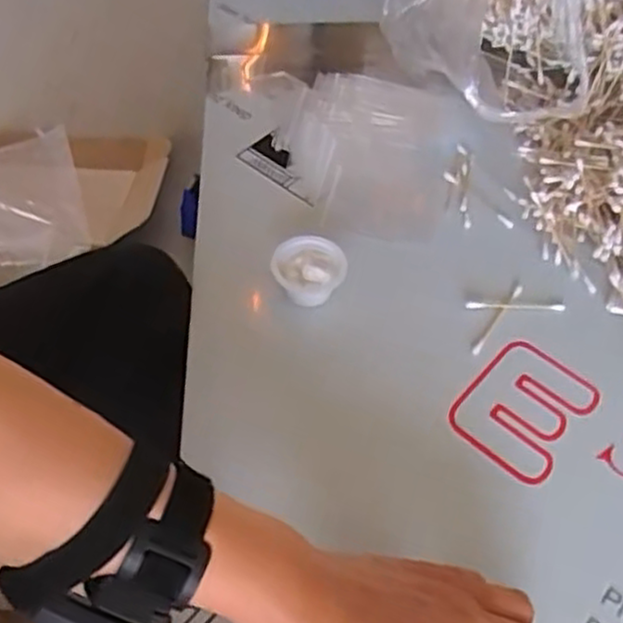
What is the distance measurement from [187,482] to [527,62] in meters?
0.55

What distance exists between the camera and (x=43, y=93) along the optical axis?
5.105ft

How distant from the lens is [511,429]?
1.611 feet

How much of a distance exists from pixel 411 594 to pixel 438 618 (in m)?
0.02

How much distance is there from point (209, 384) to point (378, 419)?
0.12m

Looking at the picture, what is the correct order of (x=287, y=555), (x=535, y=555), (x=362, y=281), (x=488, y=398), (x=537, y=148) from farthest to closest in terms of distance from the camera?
(x=537, y=148), (x=362, y=281), (x=488, y=398), (x=535, y=555), (x=287, y=555)

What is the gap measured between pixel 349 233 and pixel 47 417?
1.050 ft

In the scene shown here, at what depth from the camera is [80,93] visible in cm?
150.9

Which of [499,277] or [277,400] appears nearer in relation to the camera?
[277,400]

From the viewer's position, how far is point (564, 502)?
462 mm

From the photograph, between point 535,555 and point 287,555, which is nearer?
point 287,555

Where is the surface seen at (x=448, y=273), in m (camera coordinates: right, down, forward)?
(0.105, -0.031, 0.564)

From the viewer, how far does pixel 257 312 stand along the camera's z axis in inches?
20.98

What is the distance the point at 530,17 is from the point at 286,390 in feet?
1.36

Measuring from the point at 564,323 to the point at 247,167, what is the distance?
0.952 feet

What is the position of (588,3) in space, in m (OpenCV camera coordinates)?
(0.238, -0.265, 0.613)

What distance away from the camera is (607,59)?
63.7 cm

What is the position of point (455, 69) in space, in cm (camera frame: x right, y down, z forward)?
(12.8, -21.5, 63.1)

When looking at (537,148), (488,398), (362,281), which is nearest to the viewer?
(488,398)

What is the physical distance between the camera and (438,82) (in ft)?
2.22

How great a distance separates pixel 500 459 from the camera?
18.93 inches

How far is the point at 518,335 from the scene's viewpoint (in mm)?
531
